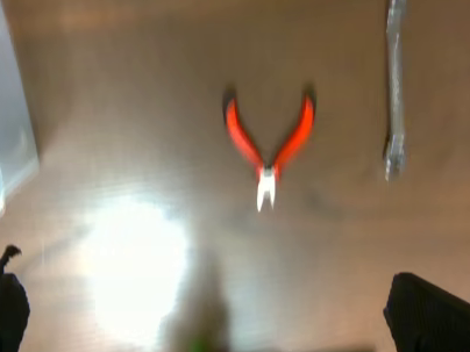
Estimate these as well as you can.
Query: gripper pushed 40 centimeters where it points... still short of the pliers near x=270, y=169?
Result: no
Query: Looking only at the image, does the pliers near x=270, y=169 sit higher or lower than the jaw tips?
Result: higher
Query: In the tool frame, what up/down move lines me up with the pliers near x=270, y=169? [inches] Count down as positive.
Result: 3.2
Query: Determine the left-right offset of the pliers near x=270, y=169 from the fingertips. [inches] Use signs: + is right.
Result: 2.4
